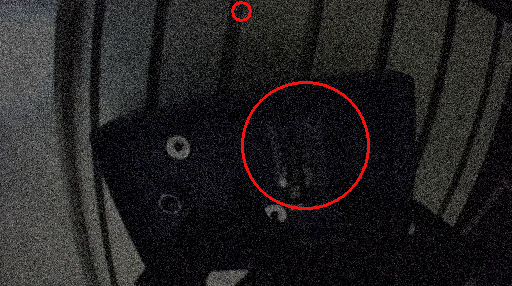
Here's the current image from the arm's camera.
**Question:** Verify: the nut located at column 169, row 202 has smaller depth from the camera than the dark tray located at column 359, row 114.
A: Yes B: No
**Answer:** B: No

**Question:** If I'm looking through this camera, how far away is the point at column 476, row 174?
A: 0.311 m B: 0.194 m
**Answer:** B: 0.194 m

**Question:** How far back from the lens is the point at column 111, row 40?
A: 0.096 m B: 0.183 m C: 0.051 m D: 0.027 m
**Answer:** B: 0.183 m

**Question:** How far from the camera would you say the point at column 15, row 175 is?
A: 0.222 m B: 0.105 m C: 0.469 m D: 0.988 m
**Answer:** A: 0.222 m

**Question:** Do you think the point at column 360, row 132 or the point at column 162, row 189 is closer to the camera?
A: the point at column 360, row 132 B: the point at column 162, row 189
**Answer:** A: the point at column 360, row 132

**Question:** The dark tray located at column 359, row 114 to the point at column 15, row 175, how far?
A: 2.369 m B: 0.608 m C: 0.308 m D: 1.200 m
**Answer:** C: 0.308 m

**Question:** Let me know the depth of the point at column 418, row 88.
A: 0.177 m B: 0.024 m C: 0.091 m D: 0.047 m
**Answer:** A: 0.177 m

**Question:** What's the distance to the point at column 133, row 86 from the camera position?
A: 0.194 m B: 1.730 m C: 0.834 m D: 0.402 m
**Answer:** A: 0.194 m

